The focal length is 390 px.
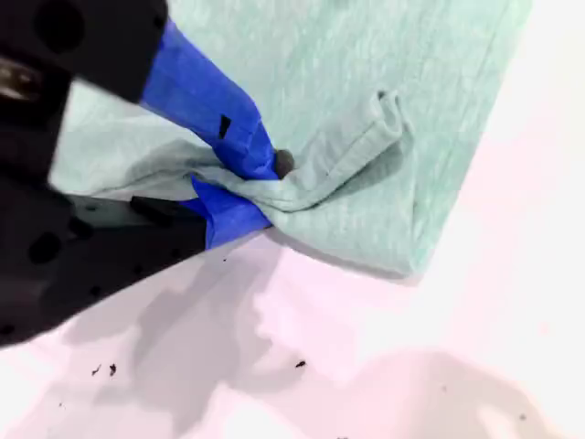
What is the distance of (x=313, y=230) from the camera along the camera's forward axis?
0.12 meters

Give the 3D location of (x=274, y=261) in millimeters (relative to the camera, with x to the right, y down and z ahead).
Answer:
(-14, 19, 138)

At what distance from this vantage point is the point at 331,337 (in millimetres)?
125

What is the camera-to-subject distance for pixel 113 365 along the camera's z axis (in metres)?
0.15

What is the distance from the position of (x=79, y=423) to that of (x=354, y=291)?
110 mm

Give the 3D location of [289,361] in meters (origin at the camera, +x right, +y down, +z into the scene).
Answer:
(-0.008, 0.053, 0.127)

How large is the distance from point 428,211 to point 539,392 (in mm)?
59

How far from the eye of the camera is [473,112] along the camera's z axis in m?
0.12

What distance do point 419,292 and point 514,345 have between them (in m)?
0.03

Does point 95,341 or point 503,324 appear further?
point 95,341

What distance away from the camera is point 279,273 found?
136mm

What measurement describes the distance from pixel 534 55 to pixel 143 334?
17.1cm

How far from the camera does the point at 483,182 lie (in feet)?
0.41

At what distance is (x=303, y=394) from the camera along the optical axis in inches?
4.82

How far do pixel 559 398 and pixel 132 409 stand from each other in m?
0.13

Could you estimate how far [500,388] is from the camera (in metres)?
0.11

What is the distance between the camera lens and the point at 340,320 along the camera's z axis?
0.412 feet

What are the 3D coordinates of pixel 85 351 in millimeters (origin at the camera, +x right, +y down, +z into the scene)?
(-85, 58, 151)

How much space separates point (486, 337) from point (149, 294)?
11.6 cm
